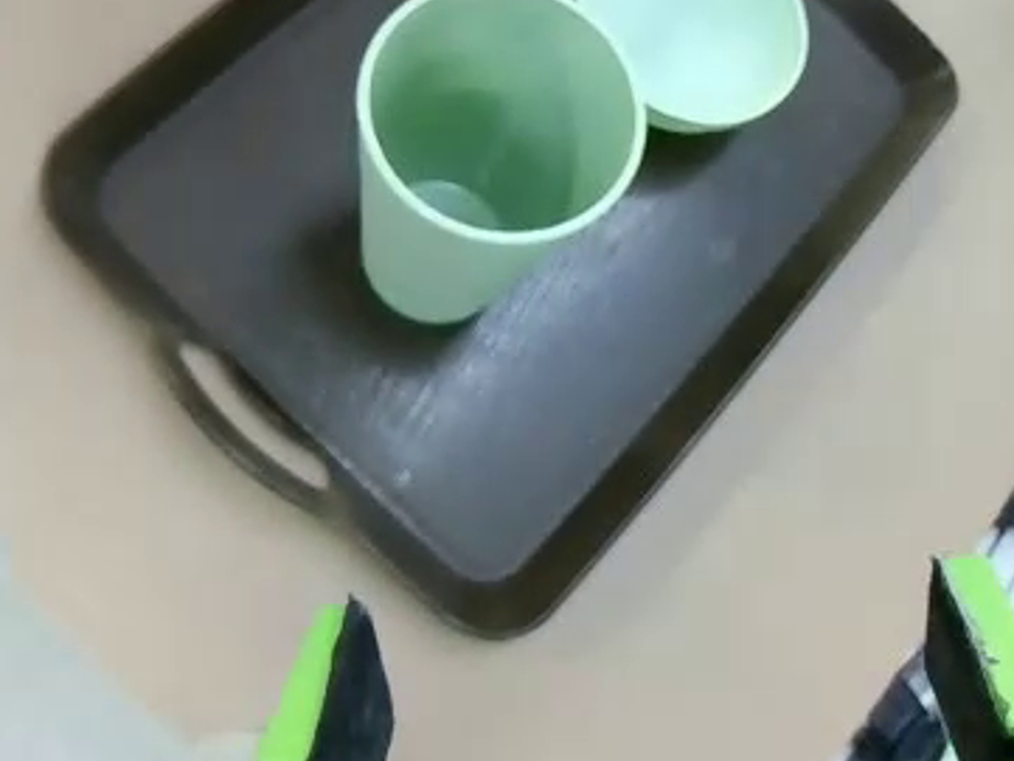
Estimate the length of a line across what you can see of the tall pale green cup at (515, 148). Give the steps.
True size ≈ 8.4 cm
Edges: (361, 153), (642, 144)
Apparent size = sqrt((642 - 361)^2 + (153 - 144)^2) = 281 px
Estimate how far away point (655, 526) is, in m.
0.444
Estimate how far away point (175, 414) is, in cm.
39.9
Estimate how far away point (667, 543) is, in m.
0.443
